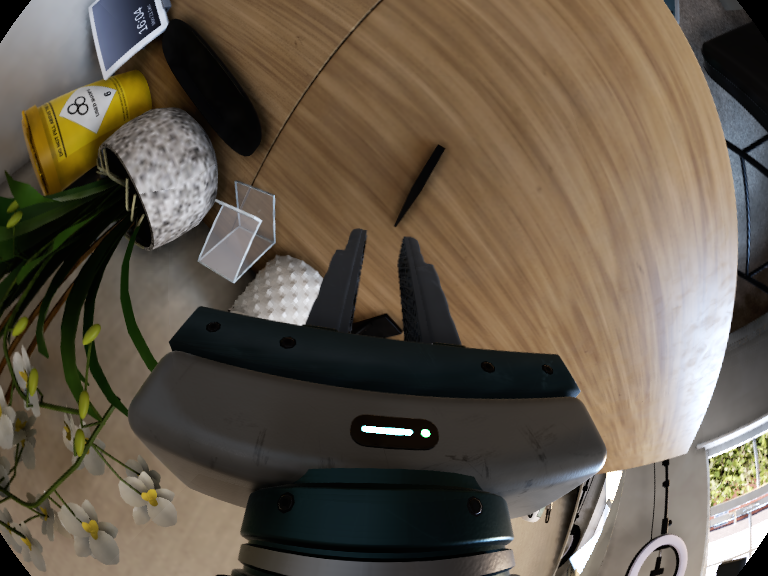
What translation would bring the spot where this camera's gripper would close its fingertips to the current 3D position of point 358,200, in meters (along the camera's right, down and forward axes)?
(-0.026, -0.060, 0.068)

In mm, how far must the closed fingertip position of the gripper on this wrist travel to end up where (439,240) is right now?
90

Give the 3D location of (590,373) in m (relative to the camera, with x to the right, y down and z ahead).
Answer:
(0.306, 0.127, 0.313)

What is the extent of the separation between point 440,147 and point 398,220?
8.6 centimetres

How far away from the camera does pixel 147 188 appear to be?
0.661 ft

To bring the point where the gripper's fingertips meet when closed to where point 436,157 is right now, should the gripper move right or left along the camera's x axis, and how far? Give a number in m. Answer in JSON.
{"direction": "right", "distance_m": 0.045}

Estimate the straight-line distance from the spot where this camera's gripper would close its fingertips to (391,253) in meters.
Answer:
0.101

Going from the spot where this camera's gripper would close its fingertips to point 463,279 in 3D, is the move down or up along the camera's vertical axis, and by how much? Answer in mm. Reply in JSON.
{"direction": "down", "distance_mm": 21}

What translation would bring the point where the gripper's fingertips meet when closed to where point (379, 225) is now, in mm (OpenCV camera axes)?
(-4, -36, 81)

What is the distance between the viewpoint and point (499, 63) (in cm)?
14.3

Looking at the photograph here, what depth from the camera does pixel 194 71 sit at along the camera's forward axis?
0.205 meters

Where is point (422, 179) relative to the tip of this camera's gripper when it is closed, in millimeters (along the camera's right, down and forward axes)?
(35, -65, 22)

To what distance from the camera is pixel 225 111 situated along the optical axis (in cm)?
23.8

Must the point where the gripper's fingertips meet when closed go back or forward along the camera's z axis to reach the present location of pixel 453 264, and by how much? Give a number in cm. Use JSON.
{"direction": "forward", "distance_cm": 8.0}

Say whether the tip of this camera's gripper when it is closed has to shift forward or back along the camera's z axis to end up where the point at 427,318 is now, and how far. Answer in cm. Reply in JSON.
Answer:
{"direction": "back", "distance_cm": 9.4}

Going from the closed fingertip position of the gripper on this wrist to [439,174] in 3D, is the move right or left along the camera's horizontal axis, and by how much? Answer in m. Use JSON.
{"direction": "right", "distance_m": 0.050}

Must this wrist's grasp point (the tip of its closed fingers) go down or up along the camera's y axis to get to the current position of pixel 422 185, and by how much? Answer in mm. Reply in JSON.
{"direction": "up", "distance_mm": 61}

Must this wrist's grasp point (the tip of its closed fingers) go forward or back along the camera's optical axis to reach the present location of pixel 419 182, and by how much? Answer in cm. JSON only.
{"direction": "forward", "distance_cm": 2.5}
